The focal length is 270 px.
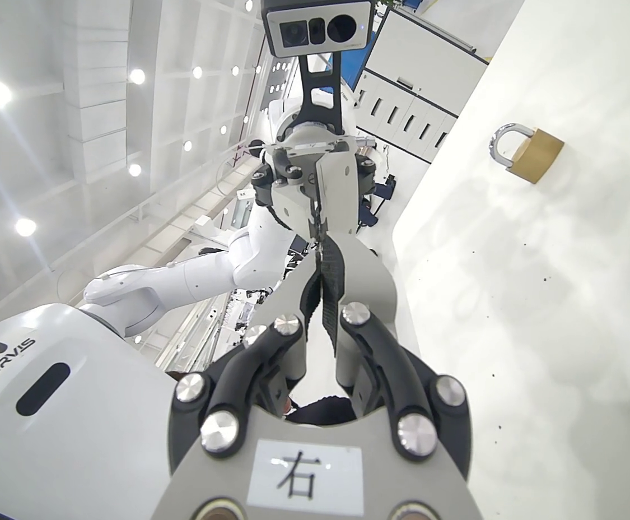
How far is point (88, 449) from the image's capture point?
0.970ft

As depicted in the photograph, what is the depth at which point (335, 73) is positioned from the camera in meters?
0.21

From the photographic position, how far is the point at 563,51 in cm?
26.7

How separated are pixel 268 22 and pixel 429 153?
6.597 feet

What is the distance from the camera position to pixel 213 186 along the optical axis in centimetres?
618.7

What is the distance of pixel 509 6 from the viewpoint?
1.88 m

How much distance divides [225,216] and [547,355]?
248.79 inches

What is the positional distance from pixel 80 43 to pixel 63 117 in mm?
821

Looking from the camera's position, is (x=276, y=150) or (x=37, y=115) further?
(x=37, y=115)

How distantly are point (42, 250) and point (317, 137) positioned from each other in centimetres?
452.3

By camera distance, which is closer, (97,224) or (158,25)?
(158,25)

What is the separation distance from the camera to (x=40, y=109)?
2497 mm

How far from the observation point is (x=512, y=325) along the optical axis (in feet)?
0.77

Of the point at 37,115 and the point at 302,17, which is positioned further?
the point at 37,115

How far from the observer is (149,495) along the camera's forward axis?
30.1cm

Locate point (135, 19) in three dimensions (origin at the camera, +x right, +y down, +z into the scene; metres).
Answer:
(-2.191, -2.931, 2.922)

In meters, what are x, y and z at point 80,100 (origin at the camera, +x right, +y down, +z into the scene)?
(-2.655, -1.806, 2.755)

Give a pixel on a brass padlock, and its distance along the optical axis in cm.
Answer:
[531,156], 24.6 cm
